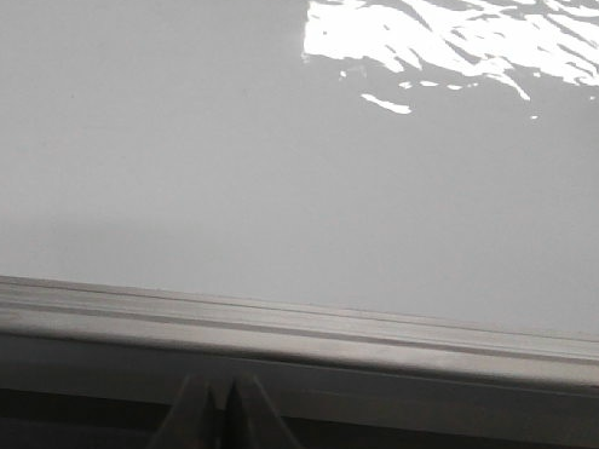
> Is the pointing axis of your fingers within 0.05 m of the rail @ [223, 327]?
Yes
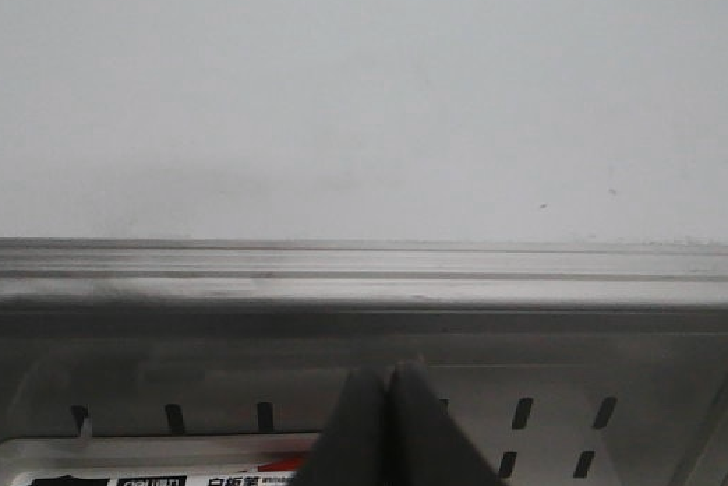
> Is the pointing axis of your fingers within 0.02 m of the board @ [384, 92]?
No
